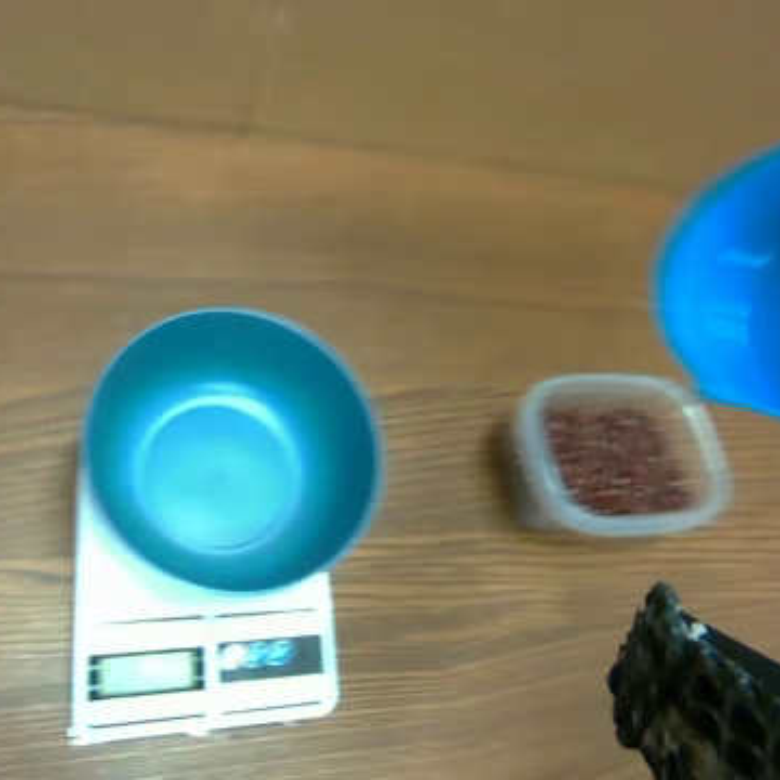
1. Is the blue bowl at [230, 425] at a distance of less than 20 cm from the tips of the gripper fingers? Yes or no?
No
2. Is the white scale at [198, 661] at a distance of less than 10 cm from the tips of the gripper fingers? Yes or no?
No
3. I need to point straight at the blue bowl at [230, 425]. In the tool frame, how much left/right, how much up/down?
Left by 4.8 cm; down by 15.1 cm
